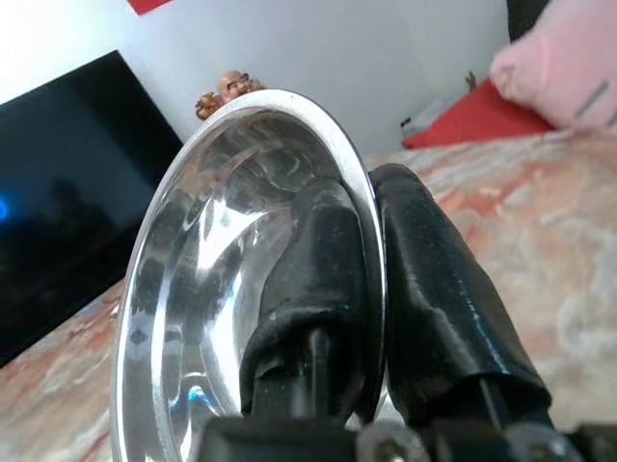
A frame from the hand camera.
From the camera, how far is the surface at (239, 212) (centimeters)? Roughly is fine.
Roughly 18 centimeters.
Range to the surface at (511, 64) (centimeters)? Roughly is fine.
Roughly 79 centimeters.
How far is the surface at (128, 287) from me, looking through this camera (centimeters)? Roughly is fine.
Roughly 18 centimeters.
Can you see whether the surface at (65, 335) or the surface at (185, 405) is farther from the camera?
The surface at (65, 335).
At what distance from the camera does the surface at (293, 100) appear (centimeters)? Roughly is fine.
Roughly 11 centimeters.
